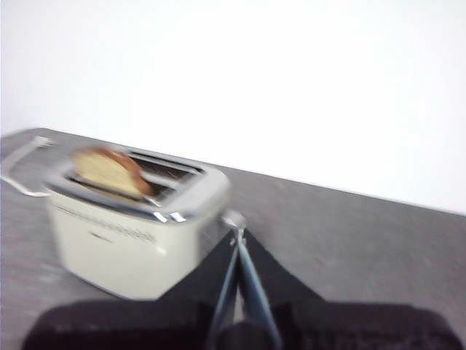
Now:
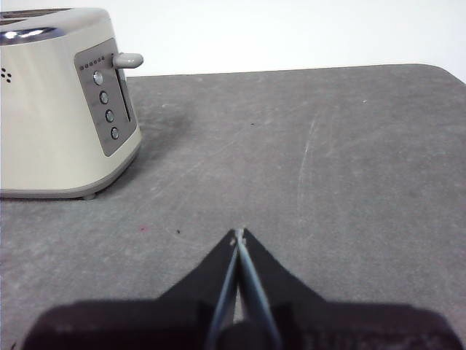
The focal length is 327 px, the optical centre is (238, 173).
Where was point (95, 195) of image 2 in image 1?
hidden
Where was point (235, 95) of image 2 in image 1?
[309, 219]
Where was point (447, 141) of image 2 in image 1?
out of view
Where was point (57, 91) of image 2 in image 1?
[183, 255]
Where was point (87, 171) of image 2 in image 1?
hidden
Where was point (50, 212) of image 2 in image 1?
hidden
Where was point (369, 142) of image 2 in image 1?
hidden
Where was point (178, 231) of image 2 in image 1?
out of view
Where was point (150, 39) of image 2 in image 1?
[247, 143]
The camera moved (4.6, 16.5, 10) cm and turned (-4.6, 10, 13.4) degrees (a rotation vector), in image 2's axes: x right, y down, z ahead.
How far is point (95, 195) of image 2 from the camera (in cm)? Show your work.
In image 1: hidden, so can't triangulate
Estimated depth ≈ 37.1 cm
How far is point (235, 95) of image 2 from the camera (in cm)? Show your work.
In image 1: (309, 219)
Lens distortion: small
With the camera's turn undone = (309, 219) rotated by (4.6, -10, -13.4) degrees = (256, 181)
Shift in y = 181 − 95 = 86 px
Pixels from centre = 181 − 173 = 8 px
Depth = (focal length × move down − pixels from centre × move ahead) / shift = (327 × 16.5 − 8 × 10) / 86 = (5395.5 − 80) / 86 = 5315.5 / 86 = 61.8 cm
